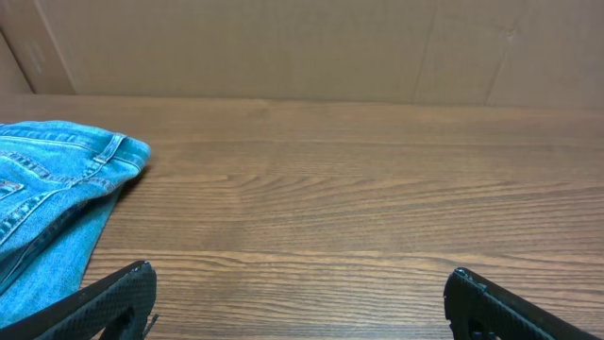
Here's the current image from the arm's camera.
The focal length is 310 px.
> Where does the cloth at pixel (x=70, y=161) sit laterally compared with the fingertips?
24.9 centimeters left
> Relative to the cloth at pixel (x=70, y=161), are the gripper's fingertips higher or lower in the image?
Lower
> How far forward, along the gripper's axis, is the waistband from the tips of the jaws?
Approximately 26.1 centimeters
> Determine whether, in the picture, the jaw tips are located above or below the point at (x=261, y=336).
Above
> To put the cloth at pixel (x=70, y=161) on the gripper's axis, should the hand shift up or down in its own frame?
Down
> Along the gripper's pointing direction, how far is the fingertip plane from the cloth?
Approximately 22.5 centimeters
